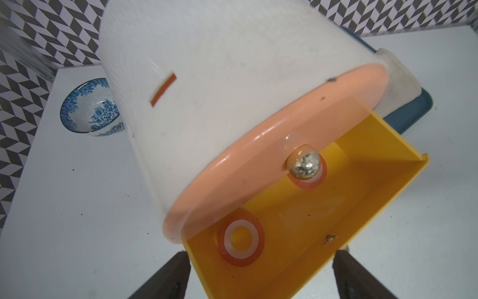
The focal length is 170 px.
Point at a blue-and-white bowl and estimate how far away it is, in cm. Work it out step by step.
Pixel: (88, 111)
Edges: (79, 86), (97, 136)
Size in pixels = √((97 - 79)² + (136 - 86)²) = 53 px
Real size ≈ 11.3 cm
Depth = focal length · real size / size in pixels = 170 · 11.3 / 53 = 36.2 cm
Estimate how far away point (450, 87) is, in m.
0.401
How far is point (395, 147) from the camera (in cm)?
17.8
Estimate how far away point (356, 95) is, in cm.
10.0
